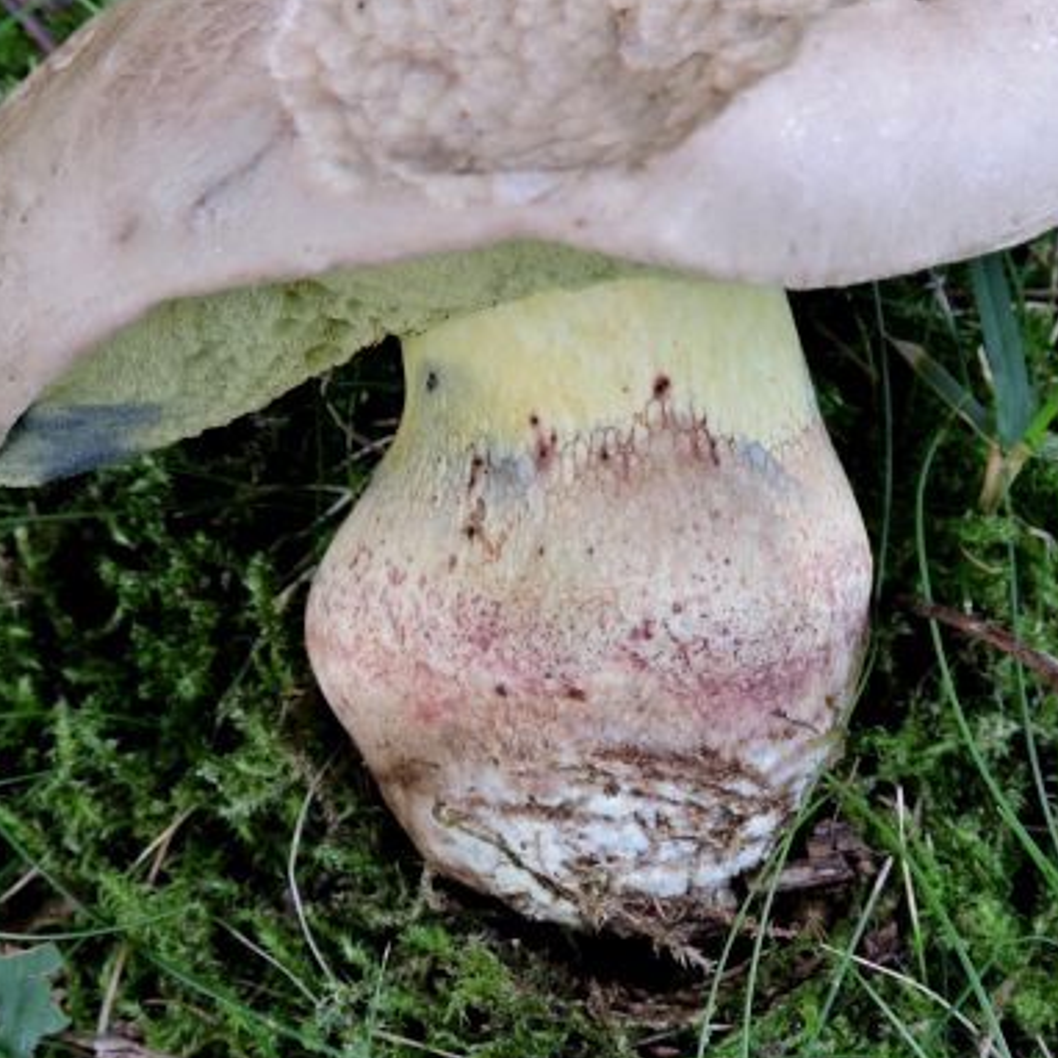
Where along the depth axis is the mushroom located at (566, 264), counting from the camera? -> 17.4 cm.
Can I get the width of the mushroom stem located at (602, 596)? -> Best guess: 5.6 cm.
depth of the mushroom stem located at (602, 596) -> Close to 19.6 cm.
